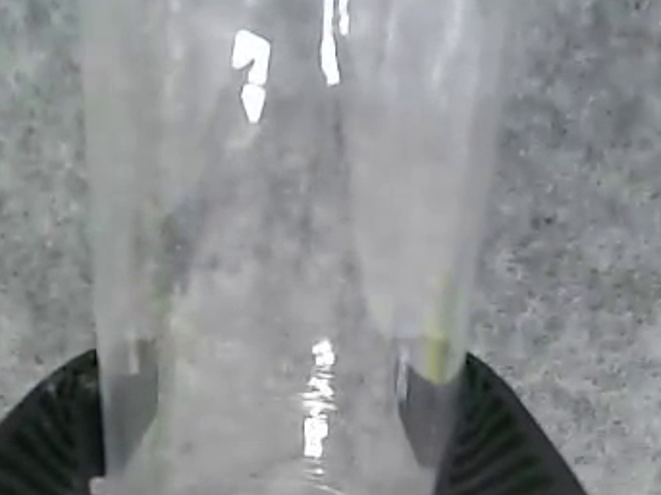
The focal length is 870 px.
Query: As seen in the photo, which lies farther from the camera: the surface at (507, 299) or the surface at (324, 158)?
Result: the surface at (507, 299)
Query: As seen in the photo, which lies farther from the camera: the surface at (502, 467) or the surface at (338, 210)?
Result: the surface at (338, 210)
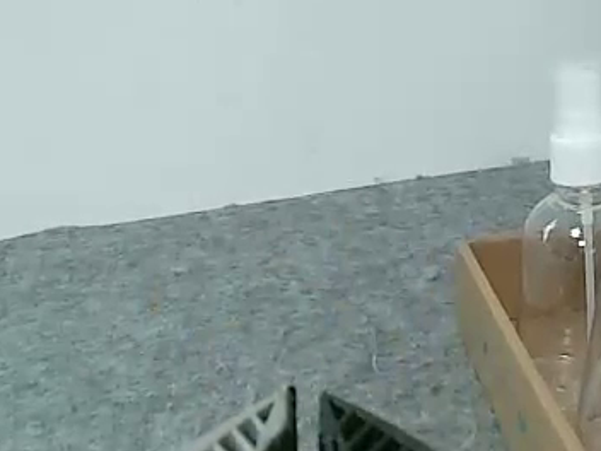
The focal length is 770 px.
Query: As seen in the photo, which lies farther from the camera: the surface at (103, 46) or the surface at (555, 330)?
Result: the surface at (103, 46)
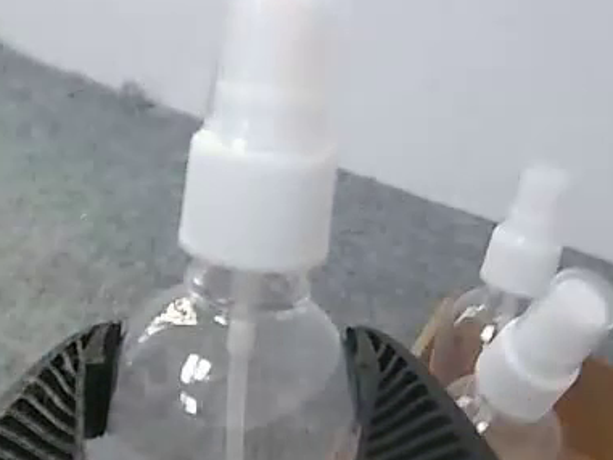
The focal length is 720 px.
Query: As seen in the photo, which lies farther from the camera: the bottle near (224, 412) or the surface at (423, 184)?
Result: the surface at (423, 184)
